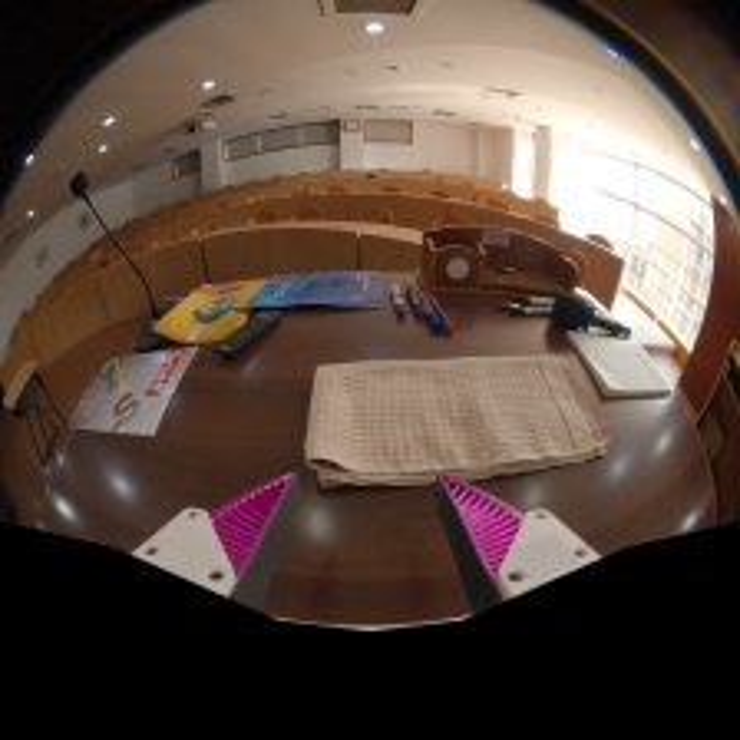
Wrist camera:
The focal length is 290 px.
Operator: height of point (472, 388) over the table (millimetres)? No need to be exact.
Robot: It's 15 mm up.
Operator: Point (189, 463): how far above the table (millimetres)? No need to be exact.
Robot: It's 0 mm up.
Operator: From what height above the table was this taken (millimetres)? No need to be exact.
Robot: It's 260 mm up.
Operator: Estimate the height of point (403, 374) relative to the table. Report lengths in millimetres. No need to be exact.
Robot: It's 15 mm up.
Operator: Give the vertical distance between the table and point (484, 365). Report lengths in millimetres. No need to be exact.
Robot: It's 17 mm up.
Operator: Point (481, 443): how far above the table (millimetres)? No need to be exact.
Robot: It's 16 mm up.
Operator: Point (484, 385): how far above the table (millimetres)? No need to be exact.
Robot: Its height is 16 mm.
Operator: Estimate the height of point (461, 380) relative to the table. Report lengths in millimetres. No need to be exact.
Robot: It's 16 mm up.
